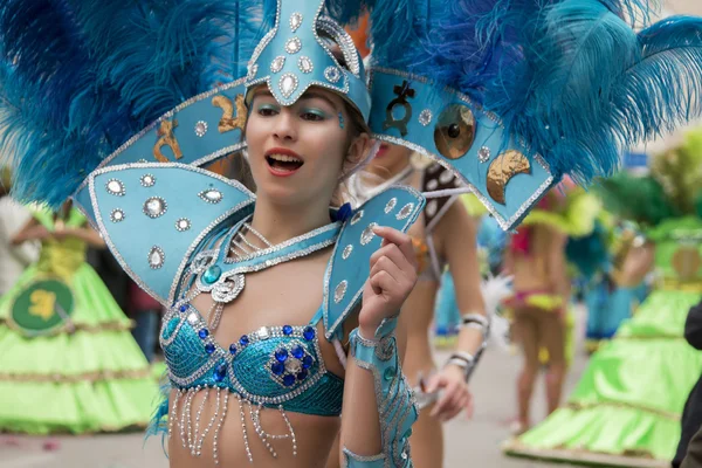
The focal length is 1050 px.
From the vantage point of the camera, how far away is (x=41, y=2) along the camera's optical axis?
2.83 m

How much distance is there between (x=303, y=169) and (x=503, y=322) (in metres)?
2.68

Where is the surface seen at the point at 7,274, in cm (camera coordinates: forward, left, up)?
(838, 273, -32)

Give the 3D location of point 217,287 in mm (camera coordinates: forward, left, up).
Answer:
(2541, 323, -128)

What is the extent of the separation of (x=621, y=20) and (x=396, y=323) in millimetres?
809

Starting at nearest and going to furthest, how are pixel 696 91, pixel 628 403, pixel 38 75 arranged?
pixel 696 91, pixel 38 75, pixel 628 403

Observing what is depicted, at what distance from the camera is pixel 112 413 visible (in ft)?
24.3

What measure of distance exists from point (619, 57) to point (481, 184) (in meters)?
0.43

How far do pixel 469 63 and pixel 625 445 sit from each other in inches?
182

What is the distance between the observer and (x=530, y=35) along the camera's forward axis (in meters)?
2.33

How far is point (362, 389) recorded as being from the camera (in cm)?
227

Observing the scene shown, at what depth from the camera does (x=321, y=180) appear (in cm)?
253

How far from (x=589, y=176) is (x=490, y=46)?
1.23 ft

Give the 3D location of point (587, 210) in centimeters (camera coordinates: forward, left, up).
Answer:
(895, -201, 20)

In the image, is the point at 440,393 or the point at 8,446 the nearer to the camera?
the point at 440,393

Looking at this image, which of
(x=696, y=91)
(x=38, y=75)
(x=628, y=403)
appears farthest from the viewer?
(x=628, y=403)

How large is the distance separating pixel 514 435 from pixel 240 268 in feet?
19.0

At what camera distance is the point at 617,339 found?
7.24m

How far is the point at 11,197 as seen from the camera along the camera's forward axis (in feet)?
9.93

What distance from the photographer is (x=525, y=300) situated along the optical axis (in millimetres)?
8250

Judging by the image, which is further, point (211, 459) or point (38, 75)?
point (38, 75)

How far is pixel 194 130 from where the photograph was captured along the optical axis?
287 centimetres

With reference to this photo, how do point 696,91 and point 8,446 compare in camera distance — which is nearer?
point 696,91
